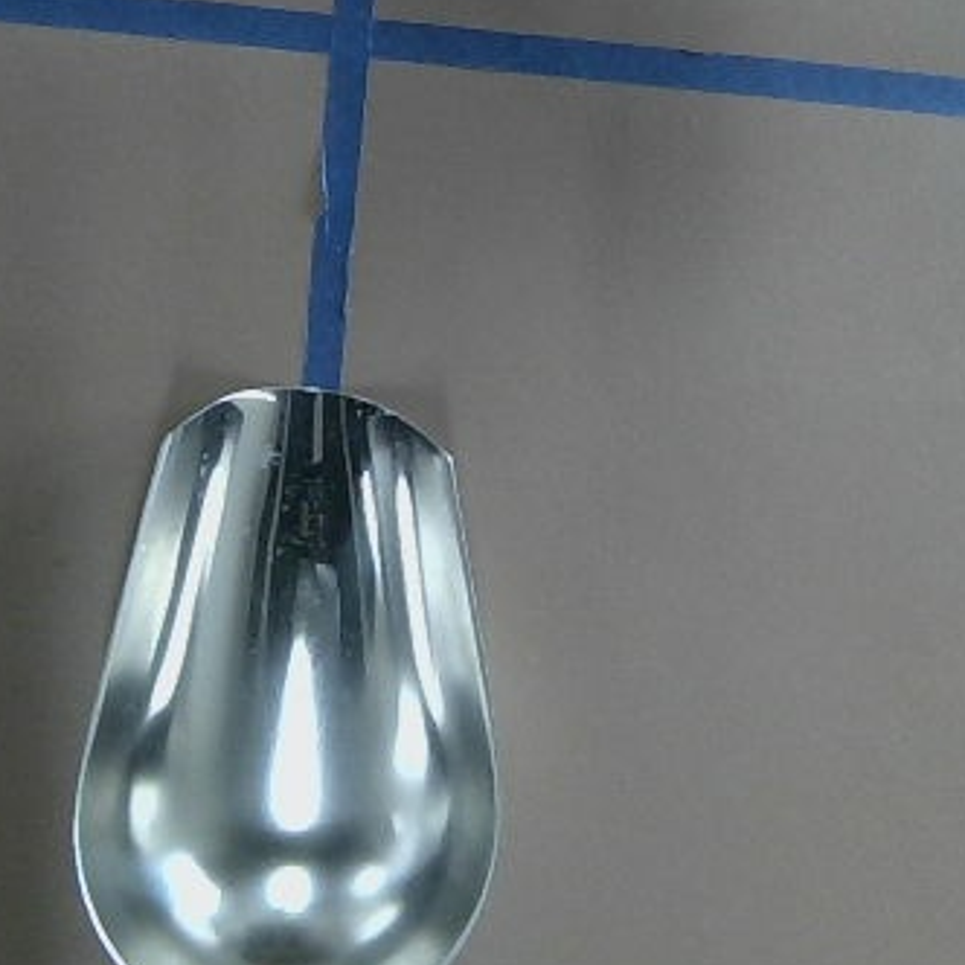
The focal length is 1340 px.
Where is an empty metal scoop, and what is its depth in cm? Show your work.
Location: (286, 725)
Endpoints: (94, 716), (489, 716)
Size in pixels = 489 - 94 = 395 px
Actual size ≈ 9.5 cm
Distance from the camera = focal length × actual size / size in pixels = 1340 × 9.5 / 395 = 32.2 cm
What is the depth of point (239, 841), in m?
0.314
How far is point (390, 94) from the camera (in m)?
0.341
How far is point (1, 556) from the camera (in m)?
0.339
